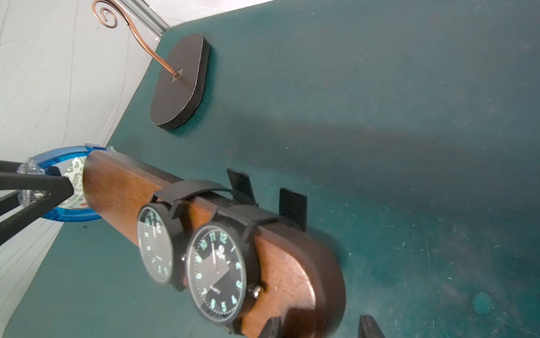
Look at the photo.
Q: What is the distance between the spot at pixel (433, 109) and the spot at pixel (153, 235), measured point to point?
[A] 7.0 inches [B] 10.6 inches
A: [B] 10.6 inches
Q: What is the distance between the spot at pixel (349, 230) and the spot at pixel (408, 1), measured point to point?
[A] 47.1 inches [B] 11.7 inches [C] 23.4 inches
A: [B] 11.7 inches
Q: What is the distance between the spot at pixel (273, 245) and the spot at pixel (131, 4), measured point to point?
[A] 30.3 inches [B] 11.3 inches [C] 49.7 inches [D] 18.5 inches
A: [A] 30.3 inches
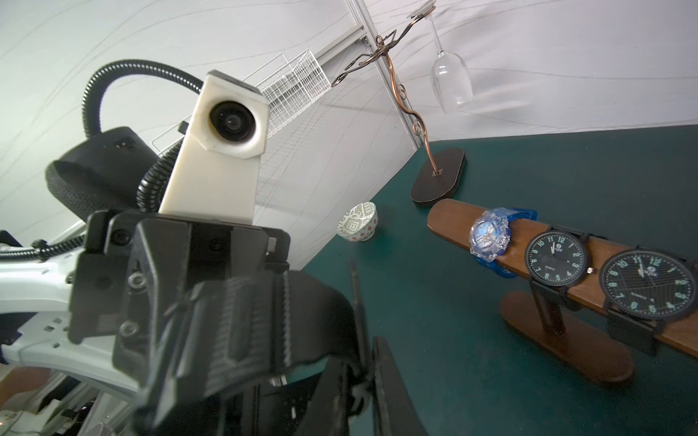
Q: What is the distance between the spot at pixel (626, 267) and the spot at pixel (406, 352), measured point to point?
[A] 7.3 inches [B] 3.1 inches [C] 11.2 inches [D] 4.8 inches
A: [C] 11.2 inches
Q: What is the distance between the spot at pixel (624, 346) and the spot at pixel (594, 174), measured point to point?
[A] 11.4 inches [B] 8.1 inches
A: [A] 11.4 inches
Q: What is the distance between the spot at pixel (264, 108) and the spot at pixel (291, 184), measured point to point?
[A] 14.9 inches [B] 22.8 inches
A: [B] 22.8 inches
